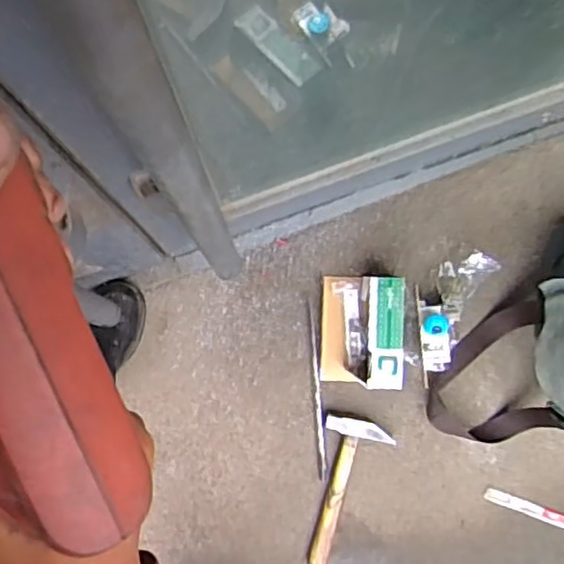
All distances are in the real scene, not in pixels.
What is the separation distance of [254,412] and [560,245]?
0.482 meters

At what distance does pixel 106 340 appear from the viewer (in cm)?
94.3

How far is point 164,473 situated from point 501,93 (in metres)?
0.707

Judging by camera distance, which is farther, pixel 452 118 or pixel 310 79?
pixel 310 79

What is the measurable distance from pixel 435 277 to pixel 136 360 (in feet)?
1.517

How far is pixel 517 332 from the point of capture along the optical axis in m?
0.971

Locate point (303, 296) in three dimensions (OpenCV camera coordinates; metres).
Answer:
(0.027, 0.025, 1.015)

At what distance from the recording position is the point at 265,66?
1.027 metres

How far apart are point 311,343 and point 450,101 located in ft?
1.313

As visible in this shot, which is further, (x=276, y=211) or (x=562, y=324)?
(x=276, y=211)

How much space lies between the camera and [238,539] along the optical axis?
1.016 metres

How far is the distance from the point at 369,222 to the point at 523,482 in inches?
17.16

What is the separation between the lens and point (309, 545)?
1014mm

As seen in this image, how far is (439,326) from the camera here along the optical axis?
0.950 m

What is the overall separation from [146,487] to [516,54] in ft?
2.140

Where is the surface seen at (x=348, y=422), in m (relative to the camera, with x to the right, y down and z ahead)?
(0.093, 0.213, 1.000)

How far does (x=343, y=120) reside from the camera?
76.1 centimetres

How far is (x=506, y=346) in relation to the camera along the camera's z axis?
98.2 centimetres

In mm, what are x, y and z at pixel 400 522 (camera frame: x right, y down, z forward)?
(173, 367, 1016)

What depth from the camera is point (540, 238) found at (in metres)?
0.954
